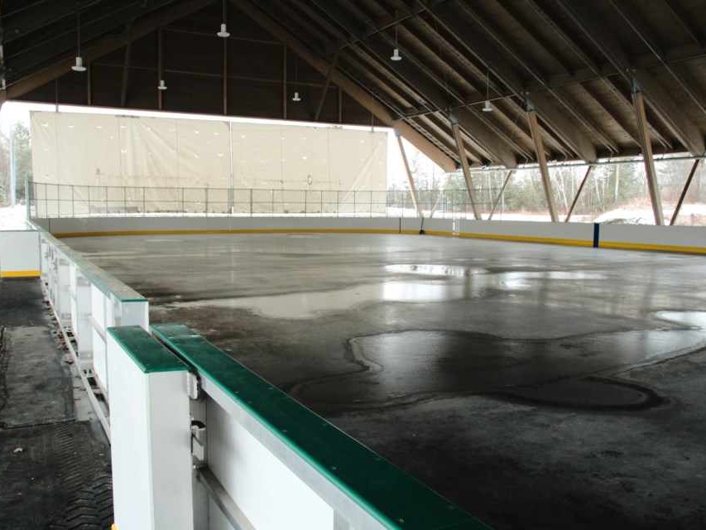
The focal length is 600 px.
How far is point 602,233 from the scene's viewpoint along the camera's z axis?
80.3ft

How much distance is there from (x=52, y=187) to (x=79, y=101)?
16.9ft

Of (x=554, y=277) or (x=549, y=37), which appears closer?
(x=554, y=277)

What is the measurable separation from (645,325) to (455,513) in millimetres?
7042

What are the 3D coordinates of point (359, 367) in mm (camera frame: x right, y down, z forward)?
(58, 902, 5340)

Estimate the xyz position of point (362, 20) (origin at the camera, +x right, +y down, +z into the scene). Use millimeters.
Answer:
(453, -12210, 30203)

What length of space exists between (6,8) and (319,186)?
24.2 metres

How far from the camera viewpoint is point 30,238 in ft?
55.0

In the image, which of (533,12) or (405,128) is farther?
(405,128)

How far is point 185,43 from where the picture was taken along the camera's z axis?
116 feet

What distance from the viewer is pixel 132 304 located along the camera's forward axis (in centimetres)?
334

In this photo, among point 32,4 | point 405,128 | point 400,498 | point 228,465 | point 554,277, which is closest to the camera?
point 400,498

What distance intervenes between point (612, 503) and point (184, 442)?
2009 millimetres

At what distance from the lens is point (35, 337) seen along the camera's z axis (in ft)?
33.0

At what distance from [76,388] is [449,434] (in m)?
5.52

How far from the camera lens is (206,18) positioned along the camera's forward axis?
117 ft

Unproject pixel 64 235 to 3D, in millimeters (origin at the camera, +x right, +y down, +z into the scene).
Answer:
(-13578, -1385, 28506)

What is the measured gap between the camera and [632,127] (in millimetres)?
28885

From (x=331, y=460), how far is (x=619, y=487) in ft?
7.18

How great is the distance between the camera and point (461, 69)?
31176 millimetres

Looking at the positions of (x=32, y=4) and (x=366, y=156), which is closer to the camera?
(x=32, y=4)

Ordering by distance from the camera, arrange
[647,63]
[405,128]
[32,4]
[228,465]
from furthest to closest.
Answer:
1. [405,128]
2. [647,63]
3. [32,4]
4. [228,465]

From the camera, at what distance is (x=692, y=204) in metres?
31.3
